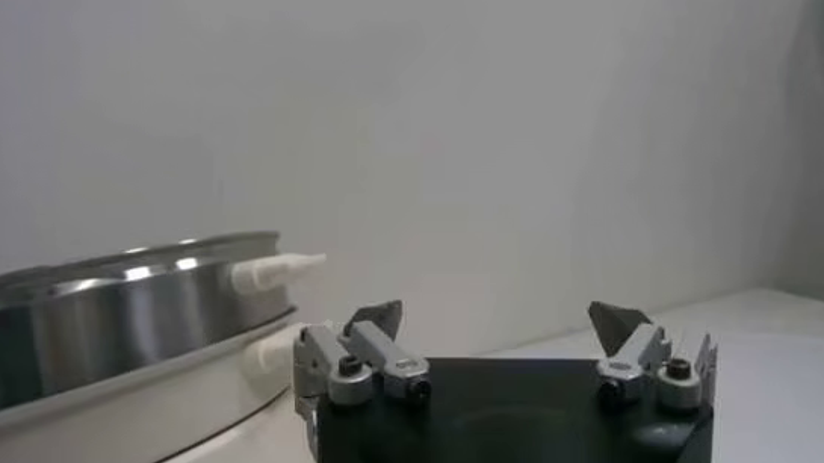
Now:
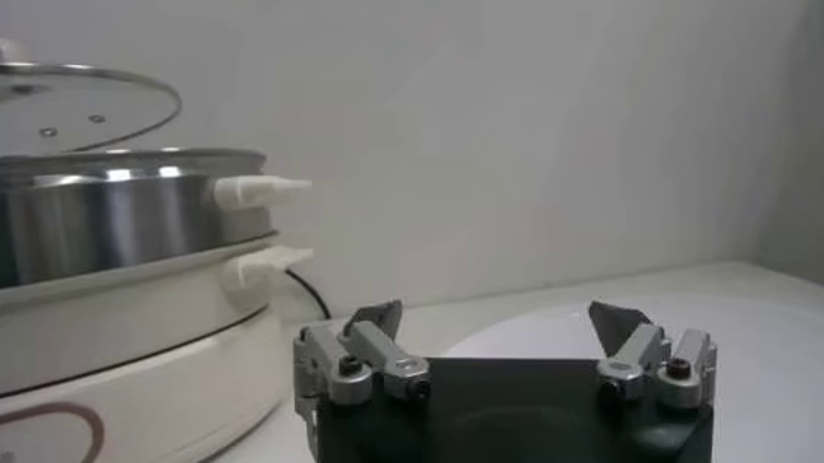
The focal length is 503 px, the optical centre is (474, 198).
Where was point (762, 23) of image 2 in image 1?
[756, 49]
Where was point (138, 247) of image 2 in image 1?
[158, 344]
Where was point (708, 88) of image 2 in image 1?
[710, 117]
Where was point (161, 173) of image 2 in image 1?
[179, 266]
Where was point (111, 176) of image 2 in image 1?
[130, 275]
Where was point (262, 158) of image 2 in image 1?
[275, 236]
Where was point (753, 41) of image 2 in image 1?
[750, 67]
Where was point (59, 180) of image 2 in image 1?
[80, 286]
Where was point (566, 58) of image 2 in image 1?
[566, 101]
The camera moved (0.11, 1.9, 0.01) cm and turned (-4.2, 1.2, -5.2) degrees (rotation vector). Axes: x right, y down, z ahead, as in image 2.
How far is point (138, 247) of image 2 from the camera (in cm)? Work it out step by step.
Match in image 1: (158, 344)
Lens distortion: small
With the camera's turn undone = (158, 344) rotated by (4.2, -1.2, 5.2) degrees = (138, 277)
Shift in y = 277 - 247 = 30 px
Pixels from centre = 277 - 198 = 79 px
Depth = (focal length * move down - pixels from centre * move ahead) / shift = (503 * 1.9 - 79 * 0.01) / 30 = (955.7 - 0.79) / 30 = 954.91 / 30 = 31.8 cm
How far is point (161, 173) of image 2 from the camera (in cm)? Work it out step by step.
Match in image 1: (179, 266)
Lens distortion: small
With the camera's turn undone = (179, 266) rotated by (4.2, -1.2, 5.2) degrees = (163, 202)
Shift in y = 202 - 173 = 29 px
Pixels from centre = 202 - 198 = 4 px
Depth = (focal length * move down - pixels from centre * move ahead) / shift = (503 * 1.9 - 4 * 0.01) / 29 = (955.7 - 0.04) / 29 = 955.66 / 29 = 33.0 cm
